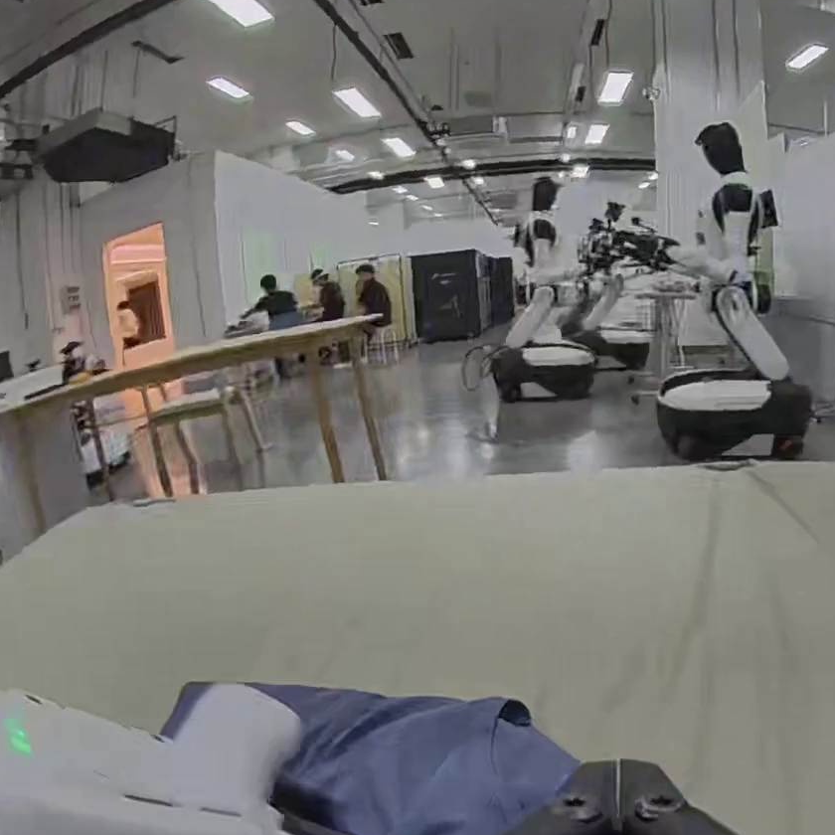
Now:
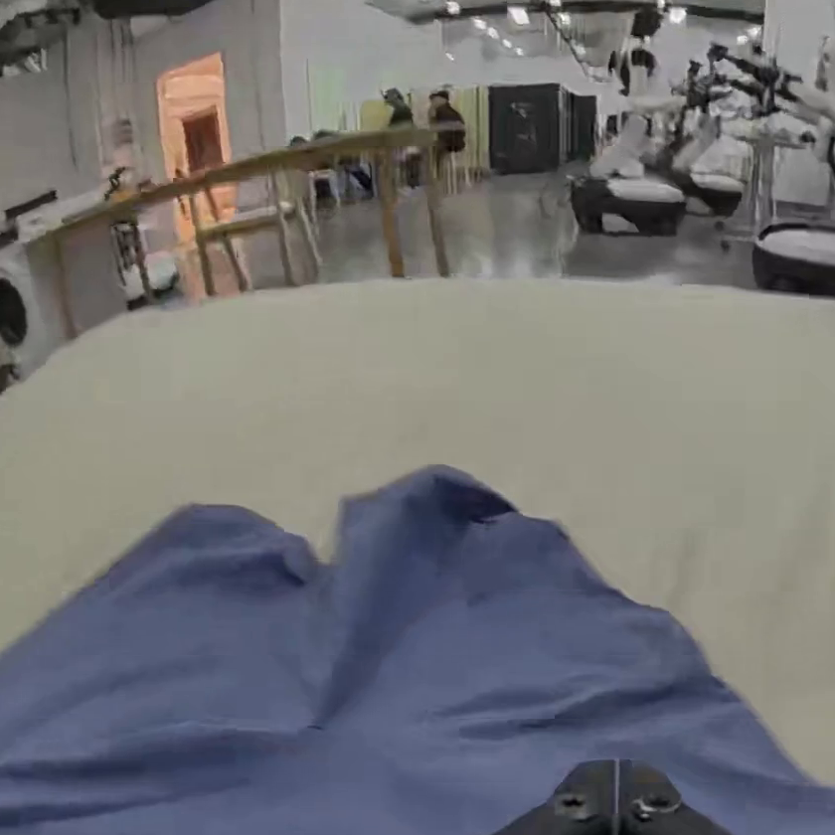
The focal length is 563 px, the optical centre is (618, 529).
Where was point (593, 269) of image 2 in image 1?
[516, 437]
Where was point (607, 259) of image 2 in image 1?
[528, 426]
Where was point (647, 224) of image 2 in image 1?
[562, 387]
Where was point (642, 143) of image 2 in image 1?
[550, 311]
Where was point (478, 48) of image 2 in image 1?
[400, 213]
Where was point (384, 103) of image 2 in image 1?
[312, 283]
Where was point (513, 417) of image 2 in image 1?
[424, 611]
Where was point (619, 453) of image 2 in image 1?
[498, 634]
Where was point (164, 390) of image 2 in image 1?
[150, 587]
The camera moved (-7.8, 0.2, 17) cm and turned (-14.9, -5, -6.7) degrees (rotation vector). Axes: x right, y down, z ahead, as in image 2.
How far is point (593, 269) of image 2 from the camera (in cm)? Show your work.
Match in image 1: (516, 437)
Lens distortion: too large to triangulate
Depth ≈ 268.2 cm
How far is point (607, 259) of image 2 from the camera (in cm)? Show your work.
Match in image 1: (528, 426)
Lens distortion: too large to triangulate
Depth ≈ 285.8 cm
